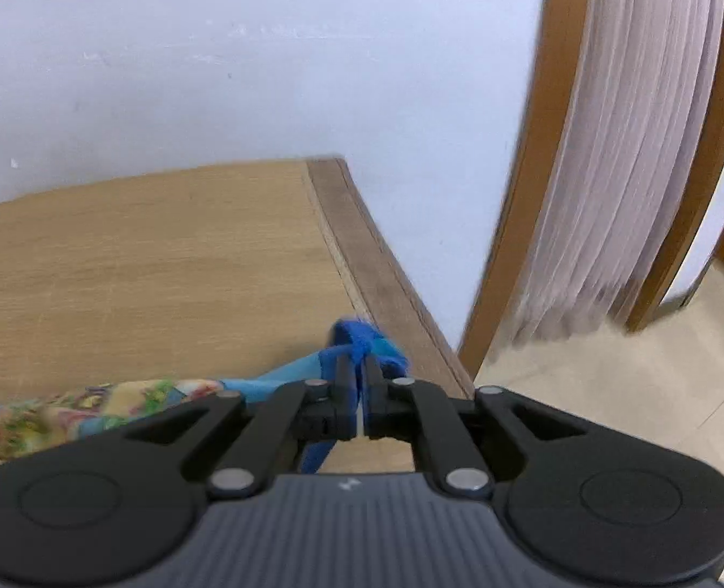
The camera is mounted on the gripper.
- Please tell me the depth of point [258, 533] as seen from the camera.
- 0.049 m
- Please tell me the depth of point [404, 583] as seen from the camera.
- 0.041 m
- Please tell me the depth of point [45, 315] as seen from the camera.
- 0.279 m
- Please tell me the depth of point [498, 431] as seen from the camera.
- 0.076 m
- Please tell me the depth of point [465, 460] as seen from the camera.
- 0.065 m
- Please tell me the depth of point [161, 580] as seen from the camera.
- 0.037 m
